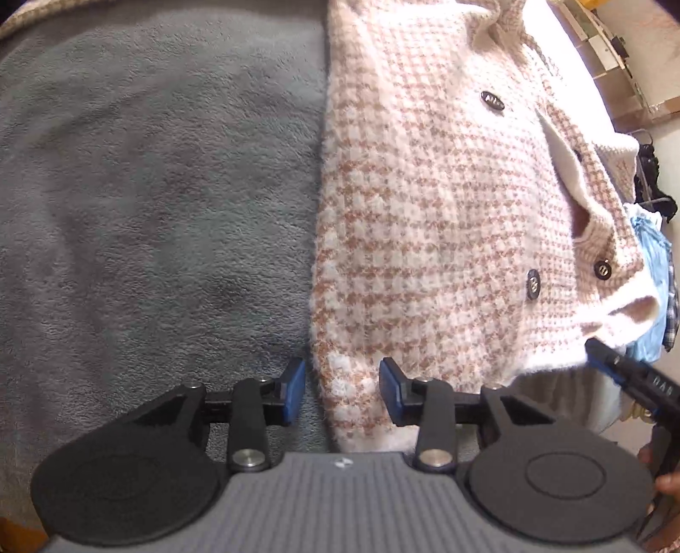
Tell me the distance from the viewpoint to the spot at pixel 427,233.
0.155 m
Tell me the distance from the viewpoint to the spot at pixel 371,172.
0.146 m
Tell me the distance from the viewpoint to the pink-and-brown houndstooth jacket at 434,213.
0.157 m
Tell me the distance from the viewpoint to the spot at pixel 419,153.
0.155 m
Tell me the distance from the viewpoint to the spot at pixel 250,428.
0.070 m
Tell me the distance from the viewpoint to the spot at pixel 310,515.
0.044 m
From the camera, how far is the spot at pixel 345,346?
0.137 m
